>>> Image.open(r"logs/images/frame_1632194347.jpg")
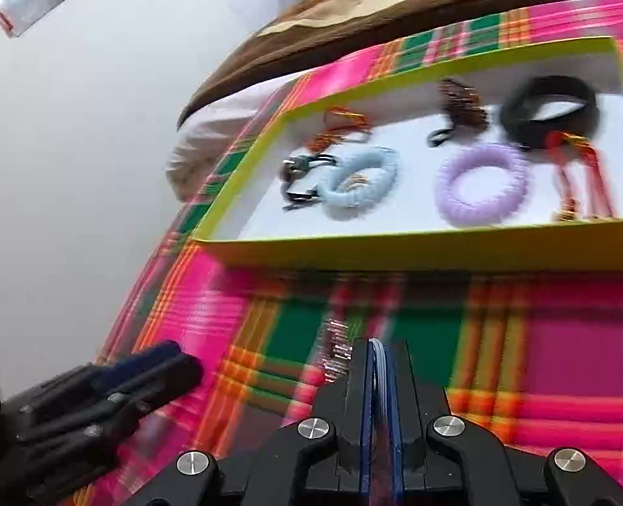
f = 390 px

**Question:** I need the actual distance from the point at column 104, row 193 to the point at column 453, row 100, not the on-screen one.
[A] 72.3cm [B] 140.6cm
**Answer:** B

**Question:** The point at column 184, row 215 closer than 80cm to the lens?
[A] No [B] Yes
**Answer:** B

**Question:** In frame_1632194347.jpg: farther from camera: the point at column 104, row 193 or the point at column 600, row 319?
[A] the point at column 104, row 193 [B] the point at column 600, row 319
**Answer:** A

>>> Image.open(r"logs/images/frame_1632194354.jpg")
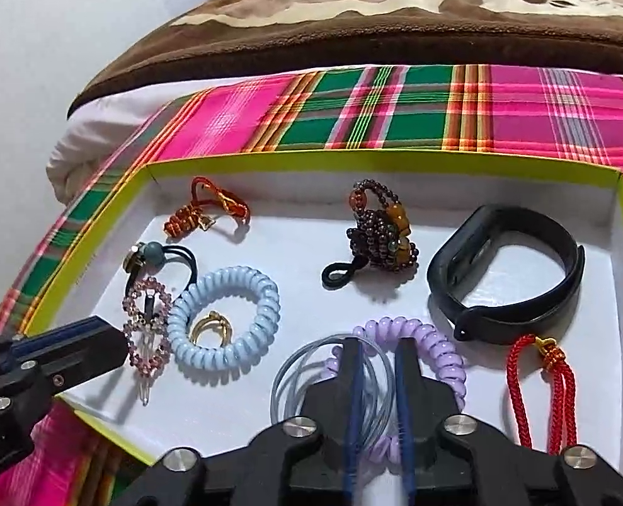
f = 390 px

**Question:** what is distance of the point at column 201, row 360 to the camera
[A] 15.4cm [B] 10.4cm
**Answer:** A

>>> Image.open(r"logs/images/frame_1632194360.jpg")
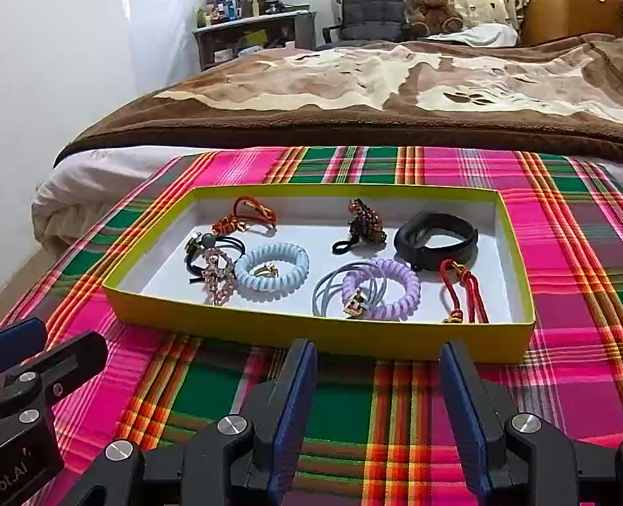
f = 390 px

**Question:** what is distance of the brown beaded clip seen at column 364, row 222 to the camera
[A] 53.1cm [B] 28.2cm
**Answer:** B

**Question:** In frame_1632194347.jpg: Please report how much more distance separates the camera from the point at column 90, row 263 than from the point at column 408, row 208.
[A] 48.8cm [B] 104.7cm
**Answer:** B

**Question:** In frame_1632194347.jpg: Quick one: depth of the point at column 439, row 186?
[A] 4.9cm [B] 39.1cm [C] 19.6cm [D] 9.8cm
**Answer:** C

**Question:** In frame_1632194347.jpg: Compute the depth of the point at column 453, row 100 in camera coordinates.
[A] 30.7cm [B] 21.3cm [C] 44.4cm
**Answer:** B

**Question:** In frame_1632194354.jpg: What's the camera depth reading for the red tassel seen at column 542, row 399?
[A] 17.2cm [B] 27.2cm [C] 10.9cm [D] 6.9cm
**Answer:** C

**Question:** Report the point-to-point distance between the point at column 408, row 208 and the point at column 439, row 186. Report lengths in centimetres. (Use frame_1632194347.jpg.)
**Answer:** 2.2cm

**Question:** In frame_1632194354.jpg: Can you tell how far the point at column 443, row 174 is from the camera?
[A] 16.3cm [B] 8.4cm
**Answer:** A

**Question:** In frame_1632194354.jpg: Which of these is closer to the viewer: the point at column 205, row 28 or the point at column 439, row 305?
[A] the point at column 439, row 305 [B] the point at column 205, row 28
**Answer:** A

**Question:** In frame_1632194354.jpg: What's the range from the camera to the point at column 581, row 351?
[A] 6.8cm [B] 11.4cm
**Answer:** B

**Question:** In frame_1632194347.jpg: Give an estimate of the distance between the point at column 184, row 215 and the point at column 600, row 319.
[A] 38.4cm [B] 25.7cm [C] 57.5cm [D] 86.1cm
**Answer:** A

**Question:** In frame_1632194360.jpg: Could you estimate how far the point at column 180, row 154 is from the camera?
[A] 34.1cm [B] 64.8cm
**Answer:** B

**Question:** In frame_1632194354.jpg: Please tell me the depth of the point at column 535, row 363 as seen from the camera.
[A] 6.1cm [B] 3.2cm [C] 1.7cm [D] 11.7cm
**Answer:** D

